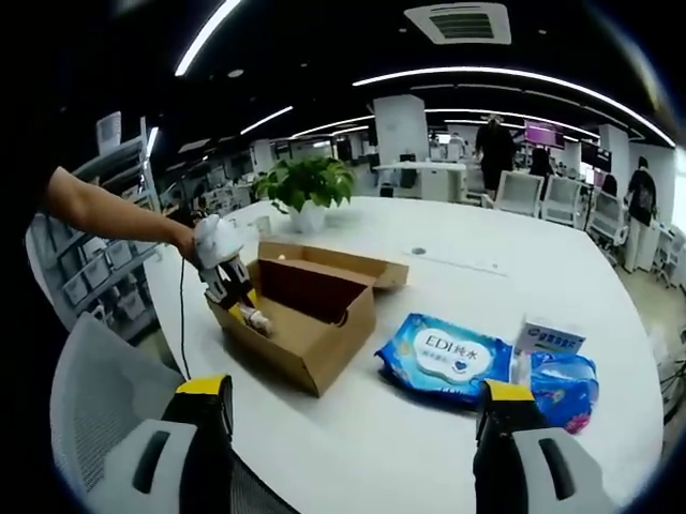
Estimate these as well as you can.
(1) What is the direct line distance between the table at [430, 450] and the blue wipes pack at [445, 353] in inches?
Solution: Roughly 5.0 inches
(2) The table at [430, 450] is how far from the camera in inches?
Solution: Roughly 7.4 inches
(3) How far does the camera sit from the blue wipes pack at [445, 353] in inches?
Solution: Roughly 10.5 inches
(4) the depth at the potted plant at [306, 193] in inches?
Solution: Roughly 28.6 inches
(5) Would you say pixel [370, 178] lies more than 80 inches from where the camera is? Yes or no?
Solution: Yes
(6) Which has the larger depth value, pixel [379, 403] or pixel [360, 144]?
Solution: Pixel [360, 144]
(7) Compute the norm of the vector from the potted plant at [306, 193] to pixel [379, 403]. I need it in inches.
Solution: Roughly 26.6 inches
